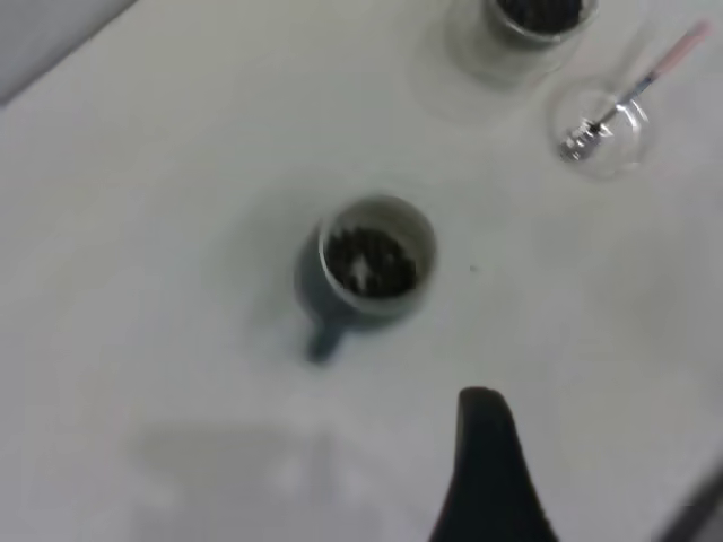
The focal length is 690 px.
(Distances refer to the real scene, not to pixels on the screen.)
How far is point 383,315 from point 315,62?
0.777ft

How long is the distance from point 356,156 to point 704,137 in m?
0.313

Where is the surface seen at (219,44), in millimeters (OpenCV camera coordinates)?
(-121, -190, 563)

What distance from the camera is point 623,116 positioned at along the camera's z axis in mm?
610

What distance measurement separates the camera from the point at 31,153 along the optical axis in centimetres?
51.8

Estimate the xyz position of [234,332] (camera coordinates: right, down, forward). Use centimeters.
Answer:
(-9.9, 3.9, 51.1)

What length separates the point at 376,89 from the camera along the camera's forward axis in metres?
0.577

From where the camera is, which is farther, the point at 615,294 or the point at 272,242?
the point at 615,294

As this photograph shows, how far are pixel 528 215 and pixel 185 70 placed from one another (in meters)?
0.299

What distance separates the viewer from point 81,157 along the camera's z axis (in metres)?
0.523

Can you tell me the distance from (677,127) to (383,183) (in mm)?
273

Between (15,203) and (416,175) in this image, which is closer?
(15,203)

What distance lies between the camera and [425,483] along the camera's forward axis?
0.095 m

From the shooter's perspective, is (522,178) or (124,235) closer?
(124,235)

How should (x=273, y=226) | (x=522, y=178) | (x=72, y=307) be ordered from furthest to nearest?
1. (x=522, y=178)
2. (x=273, y=226)
3. (x=72, y=307)

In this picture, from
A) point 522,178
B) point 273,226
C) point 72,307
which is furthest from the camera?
point 522,178

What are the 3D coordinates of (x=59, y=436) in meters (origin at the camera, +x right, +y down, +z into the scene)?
(-0.211, 0.108, 0.477)

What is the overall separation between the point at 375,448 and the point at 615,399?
0.195 meters

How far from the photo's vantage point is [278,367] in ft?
1.675

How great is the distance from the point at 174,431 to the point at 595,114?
434 millimetres

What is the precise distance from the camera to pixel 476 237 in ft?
1.841

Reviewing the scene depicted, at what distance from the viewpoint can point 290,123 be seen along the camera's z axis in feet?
1.829

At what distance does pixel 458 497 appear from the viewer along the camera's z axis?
9.5cm
